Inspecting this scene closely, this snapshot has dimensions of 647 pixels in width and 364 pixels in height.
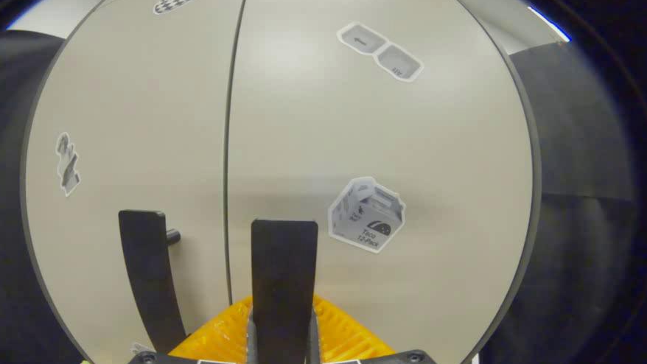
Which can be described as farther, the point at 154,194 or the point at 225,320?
the point at 154,194

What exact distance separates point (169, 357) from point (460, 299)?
20.0cm

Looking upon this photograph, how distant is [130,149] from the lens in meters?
0.123

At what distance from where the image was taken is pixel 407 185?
0.143m

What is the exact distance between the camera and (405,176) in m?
0.143

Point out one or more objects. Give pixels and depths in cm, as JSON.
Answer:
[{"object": "shoe cabinet", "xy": [395, 129], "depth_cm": 14.3}]

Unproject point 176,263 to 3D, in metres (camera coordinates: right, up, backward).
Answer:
(-0.095, -0.060, -0.125)

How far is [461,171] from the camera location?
0.147 meters

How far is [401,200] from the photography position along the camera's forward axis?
142mm

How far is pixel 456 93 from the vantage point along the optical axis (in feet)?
0.490

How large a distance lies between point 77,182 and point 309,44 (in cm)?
21.7

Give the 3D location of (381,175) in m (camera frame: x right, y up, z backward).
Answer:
(0.035, 0.005, -0.141)

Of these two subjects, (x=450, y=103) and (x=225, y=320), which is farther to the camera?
(x=450, y=103)

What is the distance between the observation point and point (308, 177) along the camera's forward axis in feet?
0.447

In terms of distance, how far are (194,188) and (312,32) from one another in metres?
0.149

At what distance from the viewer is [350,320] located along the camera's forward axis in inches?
3.76

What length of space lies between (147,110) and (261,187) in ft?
0.345
